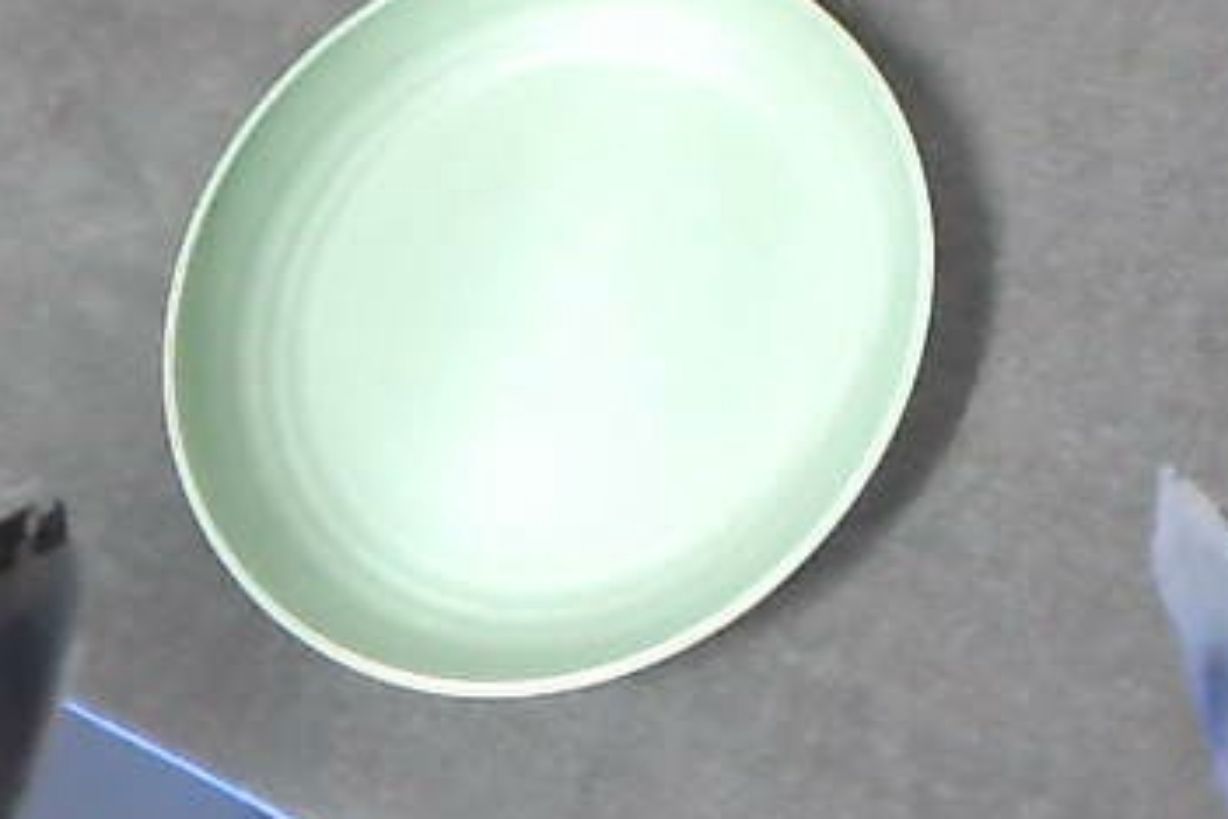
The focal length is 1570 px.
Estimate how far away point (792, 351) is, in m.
0.376
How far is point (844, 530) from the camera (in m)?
0.363
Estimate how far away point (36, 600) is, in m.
0.117
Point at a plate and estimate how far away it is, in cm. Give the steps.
Position in the image: (558, 264)
Opposite edges: (258, 601), (835, 25)
Size in the image = √((835 − 258)² + (601 − 25)²) = 815 px
Physical size ≈ 19.4 cm
Depth = focal length × physical size ÷ size in the image = 1570 × 19.4 ÷ 815 = 37.4 cm
